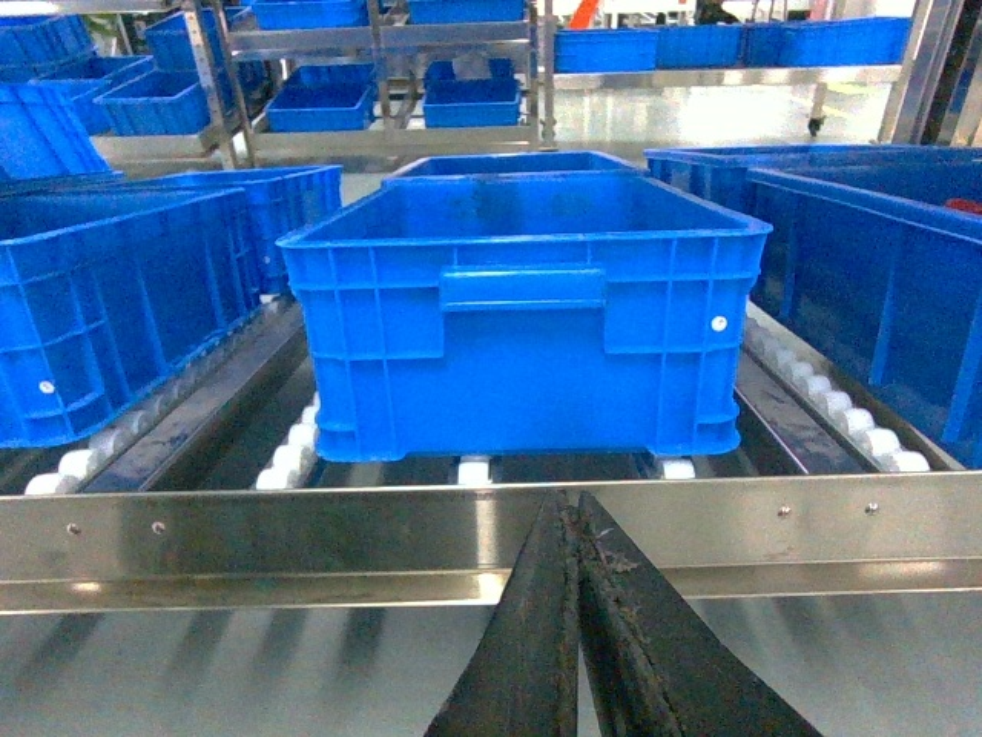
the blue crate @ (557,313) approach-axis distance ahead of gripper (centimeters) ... 30
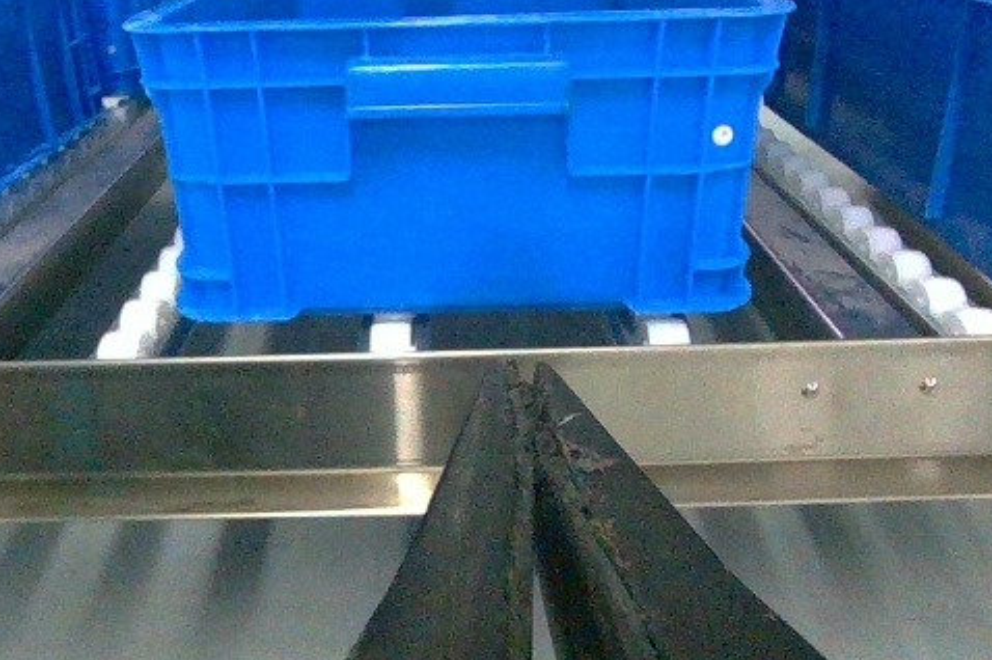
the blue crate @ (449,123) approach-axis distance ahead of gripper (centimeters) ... 30
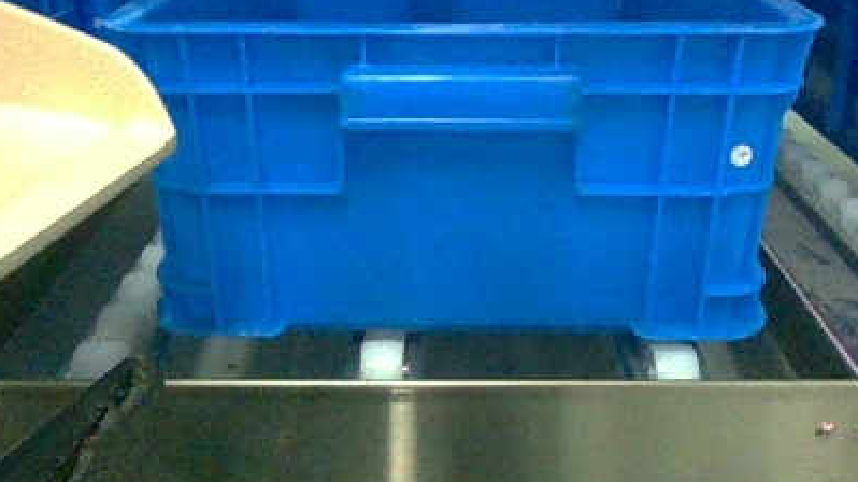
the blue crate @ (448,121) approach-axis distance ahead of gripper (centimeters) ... 26
